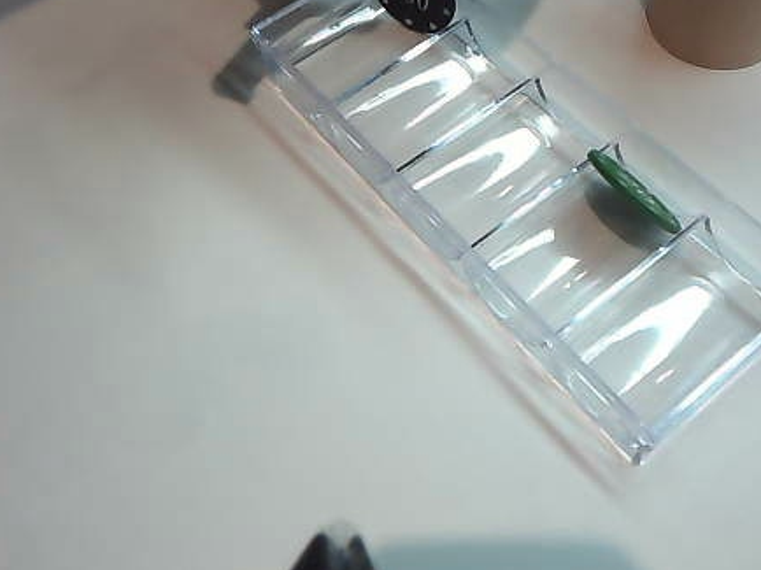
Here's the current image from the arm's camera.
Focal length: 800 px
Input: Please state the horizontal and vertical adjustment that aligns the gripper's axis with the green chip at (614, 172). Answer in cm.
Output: right: 7.3, down: 4.1
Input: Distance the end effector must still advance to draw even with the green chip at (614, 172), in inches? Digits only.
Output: 6.9
